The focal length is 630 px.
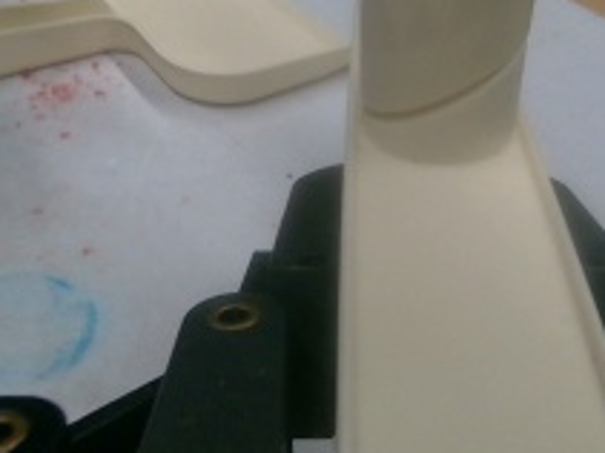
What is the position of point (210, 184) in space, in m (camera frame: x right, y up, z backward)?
(-0.036, 0.017, -0.258)

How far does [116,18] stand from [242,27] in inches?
2.68

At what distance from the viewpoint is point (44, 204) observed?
0.246 m

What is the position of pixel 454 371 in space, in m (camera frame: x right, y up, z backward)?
(0.017, -0.016, -0.069)

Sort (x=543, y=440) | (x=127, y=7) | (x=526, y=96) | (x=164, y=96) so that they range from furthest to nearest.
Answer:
(x=127, y=7) → (x=526, y=96) → (x=164, y=96) → (x=543, y=440)

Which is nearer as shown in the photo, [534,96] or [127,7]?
[534,96]

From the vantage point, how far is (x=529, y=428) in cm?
6.3

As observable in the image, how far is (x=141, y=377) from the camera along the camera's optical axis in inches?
7.78

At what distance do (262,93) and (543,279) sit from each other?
235 mm

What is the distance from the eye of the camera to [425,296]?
77mm

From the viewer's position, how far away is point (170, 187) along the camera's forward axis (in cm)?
25.6

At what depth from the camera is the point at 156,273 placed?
0.741 feet

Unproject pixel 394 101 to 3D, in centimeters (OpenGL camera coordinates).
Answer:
(1.4, 1.9, -9.6)

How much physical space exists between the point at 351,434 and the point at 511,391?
18 mm

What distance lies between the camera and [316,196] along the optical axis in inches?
3.88

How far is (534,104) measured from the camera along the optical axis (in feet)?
1.032

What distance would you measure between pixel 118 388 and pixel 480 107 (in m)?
0.147

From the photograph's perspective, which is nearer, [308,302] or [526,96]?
[308,302]

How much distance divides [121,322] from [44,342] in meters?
0.023

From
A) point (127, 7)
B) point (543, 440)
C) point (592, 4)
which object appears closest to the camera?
point (543, 440)

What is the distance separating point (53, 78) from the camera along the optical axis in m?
0.301

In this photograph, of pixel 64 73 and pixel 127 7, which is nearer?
pixel 64 73
